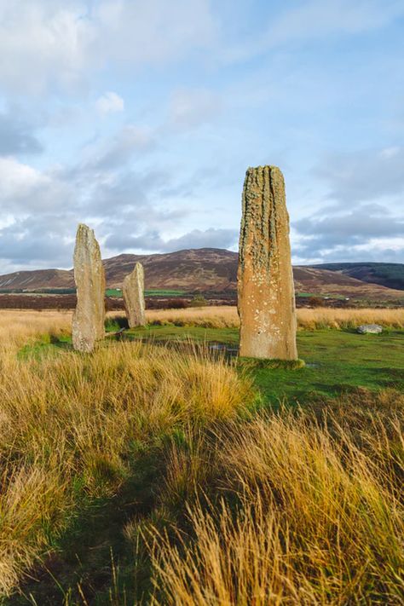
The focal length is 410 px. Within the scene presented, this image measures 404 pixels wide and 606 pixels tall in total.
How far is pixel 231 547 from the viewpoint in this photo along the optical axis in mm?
2145

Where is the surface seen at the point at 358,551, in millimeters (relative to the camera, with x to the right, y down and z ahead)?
(826, 1315, 2145)

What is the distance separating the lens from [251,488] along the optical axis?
117 inches

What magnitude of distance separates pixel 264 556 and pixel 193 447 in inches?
84.1

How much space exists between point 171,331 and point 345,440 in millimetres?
12733

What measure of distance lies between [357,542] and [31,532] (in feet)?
7.27

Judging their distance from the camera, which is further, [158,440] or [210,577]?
[158,440]

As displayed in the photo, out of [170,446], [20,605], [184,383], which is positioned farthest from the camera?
[184,383]

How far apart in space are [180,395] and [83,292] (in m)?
7.52

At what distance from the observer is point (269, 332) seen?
337 inches

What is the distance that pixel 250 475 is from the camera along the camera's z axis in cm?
304

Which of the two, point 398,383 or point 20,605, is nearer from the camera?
point 20,605

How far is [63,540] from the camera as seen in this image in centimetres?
297

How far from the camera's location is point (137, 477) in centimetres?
373

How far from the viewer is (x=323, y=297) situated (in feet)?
208

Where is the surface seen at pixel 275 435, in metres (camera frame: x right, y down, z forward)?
(0.60, 1.07, 3.28)

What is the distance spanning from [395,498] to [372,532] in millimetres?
514

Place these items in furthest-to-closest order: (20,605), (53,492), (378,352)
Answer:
1. (378,352)
2. (53,492)
3. (20,605)

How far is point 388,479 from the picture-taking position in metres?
2.83

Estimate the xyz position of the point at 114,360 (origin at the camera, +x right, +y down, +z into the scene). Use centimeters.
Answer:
(-157, 103, 730)

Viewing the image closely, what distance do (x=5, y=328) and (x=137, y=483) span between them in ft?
46.5

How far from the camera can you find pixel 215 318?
1978 cm

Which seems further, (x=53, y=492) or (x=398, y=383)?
(x=398, y=383)
